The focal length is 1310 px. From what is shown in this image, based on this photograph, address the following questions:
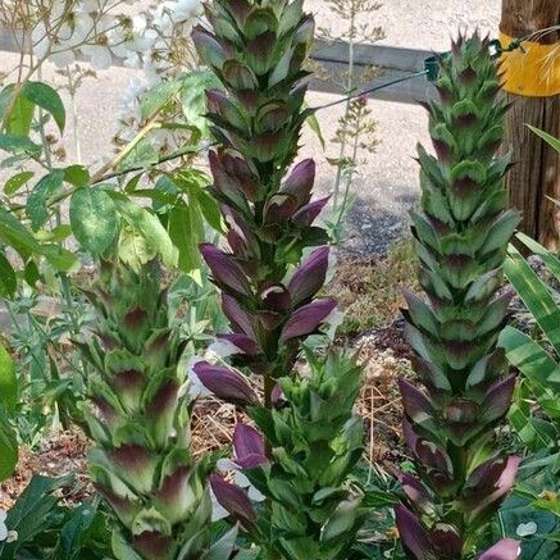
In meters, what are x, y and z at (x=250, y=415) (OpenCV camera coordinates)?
(-0.03, 0.13, 1.27)

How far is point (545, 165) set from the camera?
425 centimetres

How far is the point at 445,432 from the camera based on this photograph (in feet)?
4.11

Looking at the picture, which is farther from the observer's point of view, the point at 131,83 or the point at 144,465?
the point at 131,83

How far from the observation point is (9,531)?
2093 mm

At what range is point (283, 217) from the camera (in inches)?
55.7

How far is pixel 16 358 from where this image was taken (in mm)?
3652

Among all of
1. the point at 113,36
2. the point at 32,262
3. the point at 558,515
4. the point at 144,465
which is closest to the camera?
the point at 144,465

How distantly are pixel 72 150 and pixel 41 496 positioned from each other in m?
4.14

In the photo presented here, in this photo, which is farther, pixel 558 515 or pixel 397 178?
pixel 397 178

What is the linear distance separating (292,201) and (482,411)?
327mm

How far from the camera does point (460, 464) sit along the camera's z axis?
127cm

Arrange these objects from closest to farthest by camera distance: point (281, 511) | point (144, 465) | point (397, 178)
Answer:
point (144, 465)
point (281, 511)
point (397, 178)

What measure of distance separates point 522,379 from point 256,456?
5.94ft

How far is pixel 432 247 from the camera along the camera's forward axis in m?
1.23

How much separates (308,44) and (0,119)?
125 centimetres

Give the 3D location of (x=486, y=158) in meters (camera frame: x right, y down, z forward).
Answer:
(0.19, -0.11, 1.20)

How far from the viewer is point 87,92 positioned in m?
6.61

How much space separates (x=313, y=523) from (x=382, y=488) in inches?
53.9

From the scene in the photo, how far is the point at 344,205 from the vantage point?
3594 millimetres

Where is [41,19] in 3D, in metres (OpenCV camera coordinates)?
(-0.46, -0.50, 2.55)

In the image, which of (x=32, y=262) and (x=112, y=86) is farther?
(x=112, y=86)

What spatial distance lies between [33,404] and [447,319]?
2.12 m
